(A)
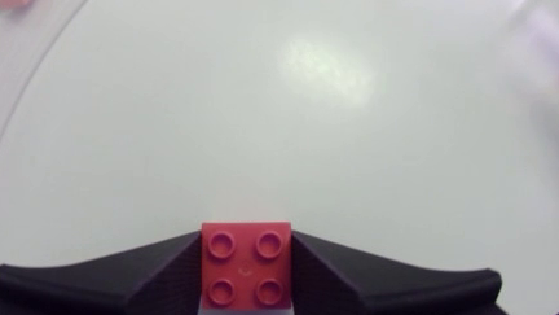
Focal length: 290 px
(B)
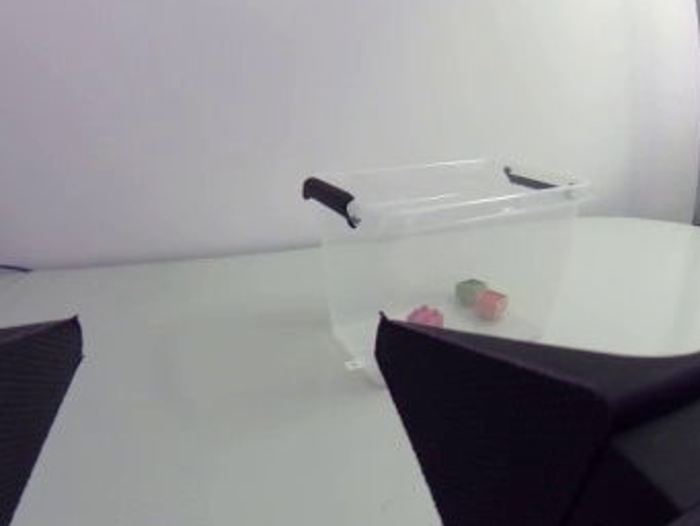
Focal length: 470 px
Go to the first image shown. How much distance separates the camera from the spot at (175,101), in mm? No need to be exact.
128
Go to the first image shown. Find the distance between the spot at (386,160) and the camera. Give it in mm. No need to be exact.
129
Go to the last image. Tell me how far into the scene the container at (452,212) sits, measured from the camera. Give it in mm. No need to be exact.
372
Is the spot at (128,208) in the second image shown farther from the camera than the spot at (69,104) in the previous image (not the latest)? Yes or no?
Yes.
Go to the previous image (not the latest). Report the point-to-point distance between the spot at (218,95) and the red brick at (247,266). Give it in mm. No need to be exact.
77
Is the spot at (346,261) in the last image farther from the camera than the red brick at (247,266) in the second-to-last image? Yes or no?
Yes.
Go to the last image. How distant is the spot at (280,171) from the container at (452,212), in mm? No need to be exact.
453
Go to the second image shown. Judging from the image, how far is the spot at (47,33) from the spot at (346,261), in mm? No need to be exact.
597
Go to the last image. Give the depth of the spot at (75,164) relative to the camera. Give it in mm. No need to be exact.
649
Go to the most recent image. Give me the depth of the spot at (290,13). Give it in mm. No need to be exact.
674
